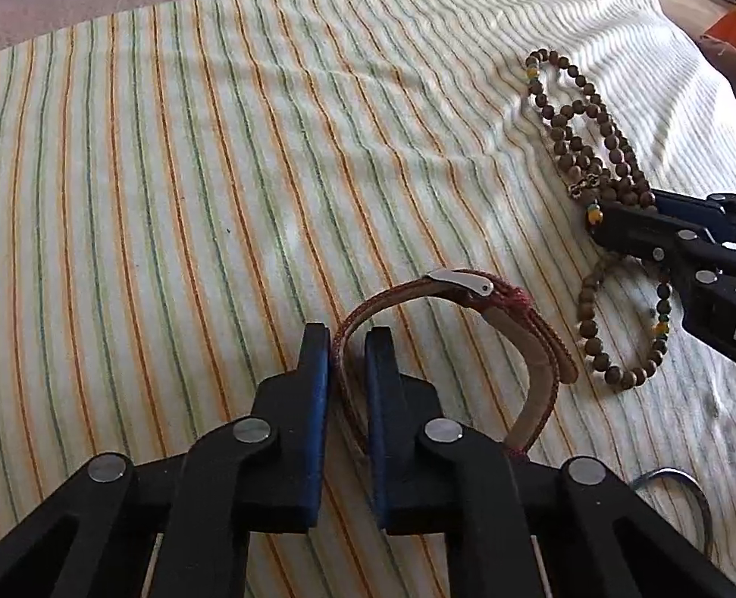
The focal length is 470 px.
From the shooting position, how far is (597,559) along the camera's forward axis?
54 mm

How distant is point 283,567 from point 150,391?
58mm

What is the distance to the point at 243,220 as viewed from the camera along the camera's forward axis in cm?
13.8

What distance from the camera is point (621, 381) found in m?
0.15

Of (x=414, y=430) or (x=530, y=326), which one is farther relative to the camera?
(x=530, y=326)

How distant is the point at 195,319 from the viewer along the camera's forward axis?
123mm

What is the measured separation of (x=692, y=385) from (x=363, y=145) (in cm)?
16.6

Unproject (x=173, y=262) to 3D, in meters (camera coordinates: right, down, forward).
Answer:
(-0.056, -0.009, 0.127)

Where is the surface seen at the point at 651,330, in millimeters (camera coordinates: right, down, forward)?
(112, 17, 161)

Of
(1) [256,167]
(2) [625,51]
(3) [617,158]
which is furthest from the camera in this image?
(2) [625,51]

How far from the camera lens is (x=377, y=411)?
9.1cm

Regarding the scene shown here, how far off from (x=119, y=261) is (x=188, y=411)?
4.9cm

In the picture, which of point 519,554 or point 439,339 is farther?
point 439,339

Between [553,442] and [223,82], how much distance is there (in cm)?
17.0

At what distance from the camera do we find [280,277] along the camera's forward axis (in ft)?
0.44

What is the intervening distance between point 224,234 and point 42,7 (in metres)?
0.17

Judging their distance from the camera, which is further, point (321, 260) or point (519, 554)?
point (321, 260)

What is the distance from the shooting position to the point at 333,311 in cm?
13.4

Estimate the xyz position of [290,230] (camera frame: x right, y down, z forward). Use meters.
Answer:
(-0.024, -0.021, 0.140)

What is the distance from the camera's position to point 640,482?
13.8cm

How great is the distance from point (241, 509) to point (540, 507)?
0.05 meters

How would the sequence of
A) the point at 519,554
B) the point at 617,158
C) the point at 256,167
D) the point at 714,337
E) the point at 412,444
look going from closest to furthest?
the point at 519,554 → the point at 412,444 → the point at 714,337 → the point at 256,167 → the point at 617,158

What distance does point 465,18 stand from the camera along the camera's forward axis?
8.16 inches
